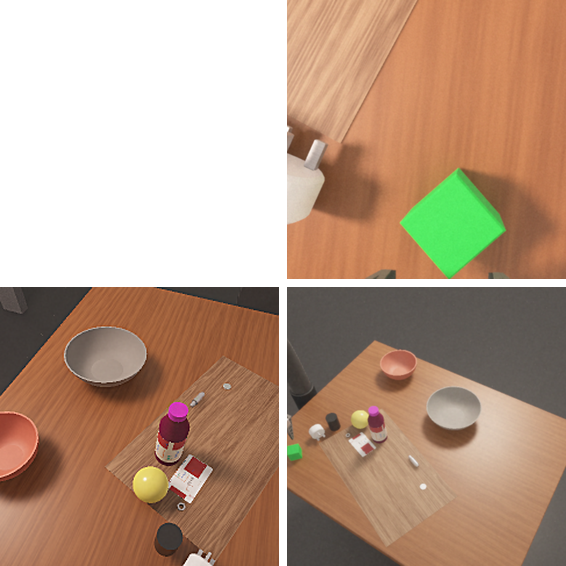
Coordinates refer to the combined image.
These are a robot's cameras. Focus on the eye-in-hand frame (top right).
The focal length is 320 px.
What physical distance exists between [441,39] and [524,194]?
0.340 feet

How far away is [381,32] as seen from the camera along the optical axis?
19.5cm

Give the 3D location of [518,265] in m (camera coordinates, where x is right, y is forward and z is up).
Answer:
(0.054, 0.184, -0.074)

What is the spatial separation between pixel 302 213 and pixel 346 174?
0.110 ft

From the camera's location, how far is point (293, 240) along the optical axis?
0.202 metres

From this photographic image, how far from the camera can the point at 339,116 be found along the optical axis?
0.198 m

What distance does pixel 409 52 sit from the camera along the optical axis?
193 mm

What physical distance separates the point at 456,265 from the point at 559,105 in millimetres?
106

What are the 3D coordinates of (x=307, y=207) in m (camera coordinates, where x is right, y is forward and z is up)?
(-0.062, 0.177, -0.035)

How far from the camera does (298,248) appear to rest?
20.2cm

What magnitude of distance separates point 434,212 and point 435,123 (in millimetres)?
57

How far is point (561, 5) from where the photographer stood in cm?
18.1

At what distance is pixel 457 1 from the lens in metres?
0.190

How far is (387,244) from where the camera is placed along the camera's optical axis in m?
0.195
